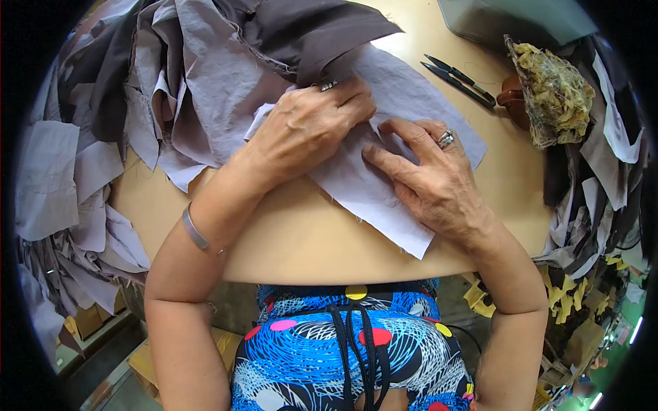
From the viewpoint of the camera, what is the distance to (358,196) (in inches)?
7.71

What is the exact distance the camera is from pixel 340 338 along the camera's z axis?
161mm

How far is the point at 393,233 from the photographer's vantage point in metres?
0.183

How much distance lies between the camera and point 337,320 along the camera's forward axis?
0.178 metres

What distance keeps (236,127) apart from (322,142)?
0.102 meters

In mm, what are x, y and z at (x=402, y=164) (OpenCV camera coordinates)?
(53, -41, 159)

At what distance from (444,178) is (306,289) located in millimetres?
206

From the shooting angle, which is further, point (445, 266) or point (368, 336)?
point (445, 266)

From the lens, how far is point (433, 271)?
0.693ft

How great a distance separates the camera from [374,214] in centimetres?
19.2

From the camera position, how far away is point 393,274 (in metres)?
0.212

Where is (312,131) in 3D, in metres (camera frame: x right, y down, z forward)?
(-0.017, -0.058, 0.137)

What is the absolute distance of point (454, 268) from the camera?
0.680 ft

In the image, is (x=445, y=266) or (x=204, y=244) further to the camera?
(x=445, y=266)

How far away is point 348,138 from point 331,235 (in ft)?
0.307

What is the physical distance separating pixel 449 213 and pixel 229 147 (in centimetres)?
21.3

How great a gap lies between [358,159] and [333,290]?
158mm

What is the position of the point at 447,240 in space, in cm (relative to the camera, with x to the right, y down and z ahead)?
(11.9, 2.7, 20.4)

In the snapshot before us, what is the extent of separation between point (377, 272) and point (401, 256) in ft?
0.099

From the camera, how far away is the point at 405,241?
7.17 inches
